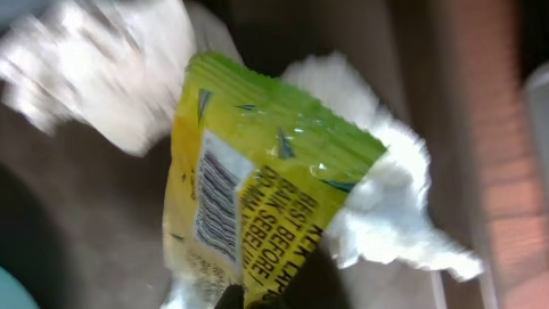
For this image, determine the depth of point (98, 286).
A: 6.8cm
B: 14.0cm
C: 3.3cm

B: 14.0cm

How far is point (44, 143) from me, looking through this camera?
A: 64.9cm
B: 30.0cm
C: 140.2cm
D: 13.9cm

D: 13.9cm

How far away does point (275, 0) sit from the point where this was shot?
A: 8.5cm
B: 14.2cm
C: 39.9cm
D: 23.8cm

B: 14.2cm

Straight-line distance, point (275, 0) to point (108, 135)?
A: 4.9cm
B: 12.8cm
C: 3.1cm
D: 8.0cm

D: 8.0cm

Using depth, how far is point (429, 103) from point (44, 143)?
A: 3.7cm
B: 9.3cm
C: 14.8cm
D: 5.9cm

C: 14.8cm

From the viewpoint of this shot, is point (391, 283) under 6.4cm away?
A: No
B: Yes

A: No

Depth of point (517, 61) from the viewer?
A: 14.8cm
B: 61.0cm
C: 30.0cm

A: 14.8cm

